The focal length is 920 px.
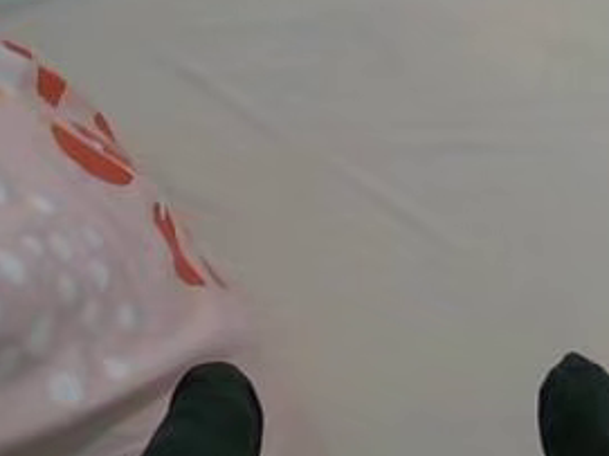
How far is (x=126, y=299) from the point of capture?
406mm

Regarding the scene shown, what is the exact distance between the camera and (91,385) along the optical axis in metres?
0.363

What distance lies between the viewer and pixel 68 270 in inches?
14.85

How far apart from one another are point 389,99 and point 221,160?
165 millimetres

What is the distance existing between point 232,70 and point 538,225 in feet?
1.196

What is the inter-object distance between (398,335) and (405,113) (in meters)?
0.267

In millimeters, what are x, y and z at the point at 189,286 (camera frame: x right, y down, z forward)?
(-59, 30, 475)

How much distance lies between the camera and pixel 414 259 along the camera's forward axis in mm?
682

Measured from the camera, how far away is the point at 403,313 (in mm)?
641

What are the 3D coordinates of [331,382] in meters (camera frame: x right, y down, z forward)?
(0.018, 0.102, 0.601)

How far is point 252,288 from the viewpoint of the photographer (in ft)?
2.233

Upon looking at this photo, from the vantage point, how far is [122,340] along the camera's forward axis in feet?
1.278

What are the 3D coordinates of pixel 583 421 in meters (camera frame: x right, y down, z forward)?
(0.029, 0.020, 0.093)

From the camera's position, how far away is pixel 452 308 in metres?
0.639

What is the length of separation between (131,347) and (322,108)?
487mm

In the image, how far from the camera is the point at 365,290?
26.15 inches
